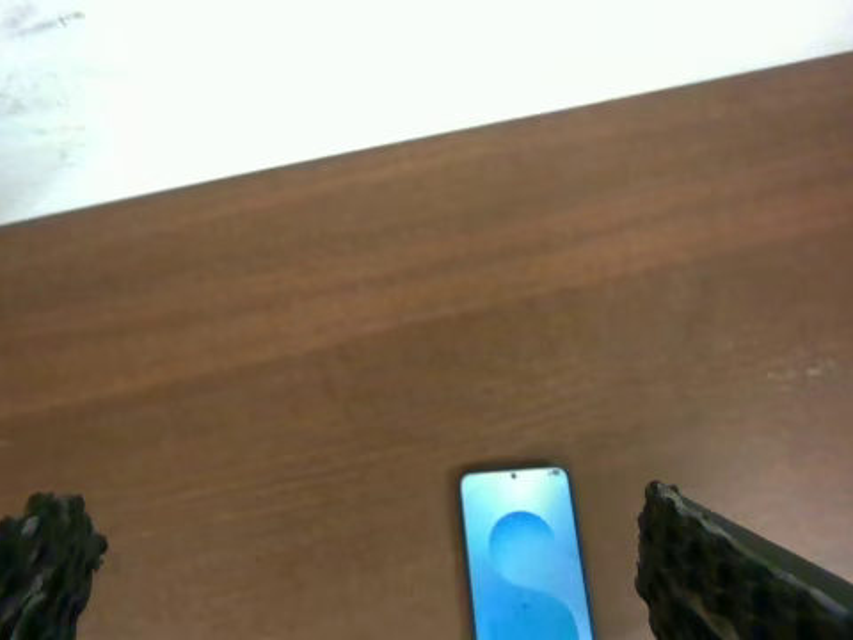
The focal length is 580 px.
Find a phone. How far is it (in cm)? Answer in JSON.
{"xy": [518, 507], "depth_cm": 38.0}
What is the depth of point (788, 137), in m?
0.48
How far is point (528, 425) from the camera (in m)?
0.40
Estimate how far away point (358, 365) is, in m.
0.41
